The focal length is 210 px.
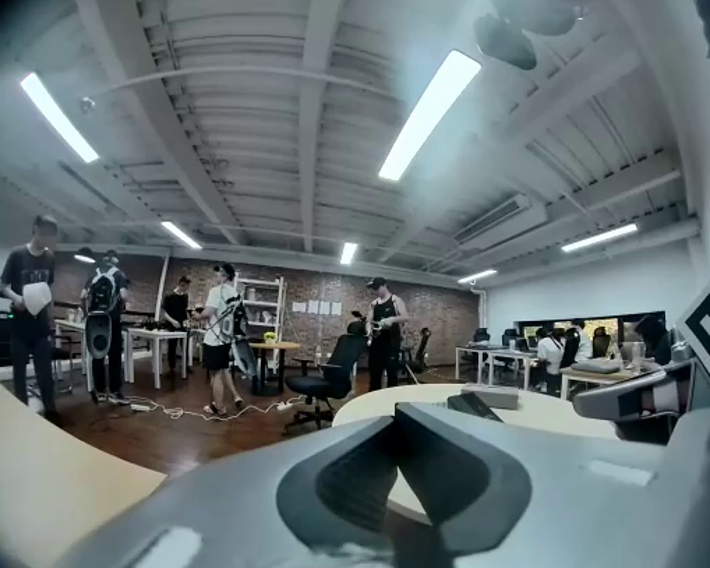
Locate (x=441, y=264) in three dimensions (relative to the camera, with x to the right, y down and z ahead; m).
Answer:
(2.158, -0.519, 5.007)

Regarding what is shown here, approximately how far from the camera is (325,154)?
7.414 feet

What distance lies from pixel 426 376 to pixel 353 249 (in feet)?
10.15

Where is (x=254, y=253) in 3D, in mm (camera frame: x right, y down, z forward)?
(-2299, -713, 4719)

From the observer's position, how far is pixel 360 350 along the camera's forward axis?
2.10m

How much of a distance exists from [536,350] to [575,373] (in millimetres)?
1906

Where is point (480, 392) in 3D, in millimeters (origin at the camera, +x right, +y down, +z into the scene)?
(504, 446, 697)

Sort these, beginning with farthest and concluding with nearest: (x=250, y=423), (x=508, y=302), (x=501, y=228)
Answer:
(x=508, y=302), (x=501, y=228), (x=250, y=423)

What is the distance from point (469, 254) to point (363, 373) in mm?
3553

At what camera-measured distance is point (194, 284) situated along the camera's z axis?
4.47 meters

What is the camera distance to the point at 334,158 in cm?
231.4

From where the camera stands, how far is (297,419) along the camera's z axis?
1.83m

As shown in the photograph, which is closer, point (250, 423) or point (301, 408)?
point (250, 423)

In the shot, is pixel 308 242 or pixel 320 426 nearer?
pixel 320 426

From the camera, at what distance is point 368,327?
2.33 metres

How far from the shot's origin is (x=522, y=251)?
153.70 inches

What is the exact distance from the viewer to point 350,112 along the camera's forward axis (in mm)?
1677

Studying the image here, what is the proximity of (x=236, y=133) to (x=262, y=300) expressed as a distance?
340.0 cm

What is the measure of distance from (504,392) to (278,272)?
4.94 m

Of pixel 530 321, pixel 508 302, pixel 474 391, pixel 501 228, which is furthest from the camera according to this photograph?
pixel 508 302

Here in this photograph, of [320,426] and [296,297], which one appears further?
[296,297]

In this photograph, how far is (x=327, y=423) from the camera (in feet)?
6.31

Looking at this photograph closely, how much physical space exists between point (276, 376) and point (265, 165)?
3401mm
